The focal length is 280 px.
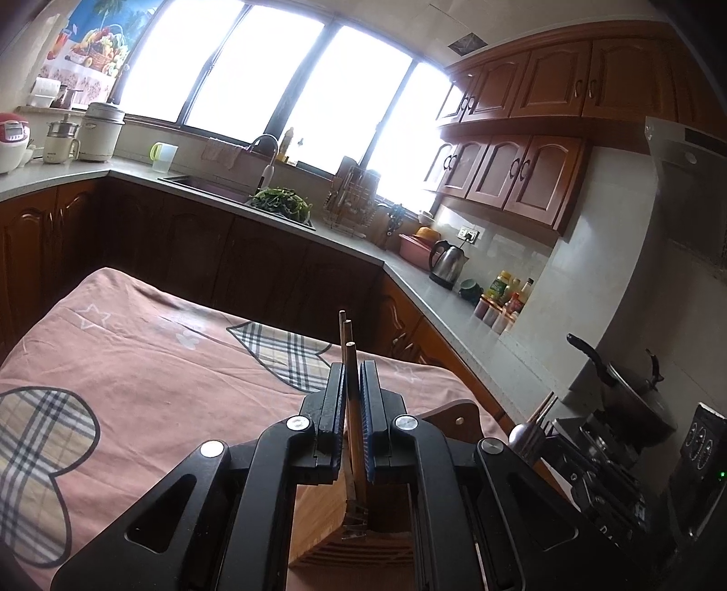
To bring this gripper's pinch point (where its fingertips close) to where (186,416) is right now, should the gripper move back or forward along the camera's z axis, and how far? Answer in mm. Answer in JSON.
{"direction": "forward", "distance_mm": 119}

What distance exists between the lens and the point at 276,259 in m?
1.21

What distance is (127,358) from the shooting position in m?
0.26

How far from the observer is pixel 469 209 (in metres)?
1.55

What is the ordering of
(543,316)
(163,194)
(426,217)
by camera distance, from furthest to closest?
(426,217) > (163,194) > (543,316)

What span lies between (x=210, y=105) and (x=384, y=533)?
218.1 centimetres

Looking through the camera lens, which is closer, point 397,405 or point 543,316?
point 397,405

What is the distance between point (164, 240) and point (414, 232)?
4.977 ft

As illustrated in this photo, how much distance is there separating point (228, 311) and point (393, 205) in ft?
3.66

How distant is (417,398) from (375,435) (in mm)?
451

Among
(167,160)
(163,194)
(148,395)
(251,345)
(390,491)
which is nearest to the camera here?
(390,491)

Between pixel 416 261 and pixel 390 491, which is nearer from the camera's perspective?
pixel 390 491

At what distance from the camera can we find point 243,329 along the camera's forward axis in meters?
0.45

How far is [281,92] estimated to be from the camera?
148.9cm

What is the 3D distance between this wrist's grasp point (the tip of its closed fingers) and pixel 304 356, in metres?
0.34

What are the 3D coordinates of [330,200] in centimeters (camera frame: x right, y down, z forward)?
(-10.8, -54.6, 150.4)

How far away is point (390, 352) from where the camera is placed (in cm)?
103.5

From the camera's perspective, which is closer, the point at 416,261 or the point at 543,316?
the point at 543,316

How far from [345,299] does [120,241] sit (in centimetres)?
115.7

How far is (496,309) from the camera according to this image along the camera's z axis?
1.06m

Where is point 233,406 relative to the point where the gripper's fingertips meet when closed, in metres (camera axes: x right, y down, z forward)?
(-0.139, 0.094, 0.168)

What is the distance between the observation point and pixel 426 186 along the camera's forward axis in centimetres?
170.8

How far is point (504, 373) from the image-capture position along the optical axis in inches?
25.47

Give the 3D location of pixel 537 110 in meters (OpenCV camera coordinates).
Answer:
(0.767, -0.769, 0.757)

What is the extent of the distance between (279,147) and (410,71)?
1.19m

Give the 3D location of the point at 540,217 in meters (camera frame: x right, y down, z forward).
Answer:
(0.710, -0.299, 0.839)

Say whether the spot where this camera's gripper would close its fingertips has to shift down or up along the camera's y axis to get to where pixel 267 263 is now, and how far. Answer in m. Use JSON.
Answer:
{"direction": "up", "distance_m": 0.188}
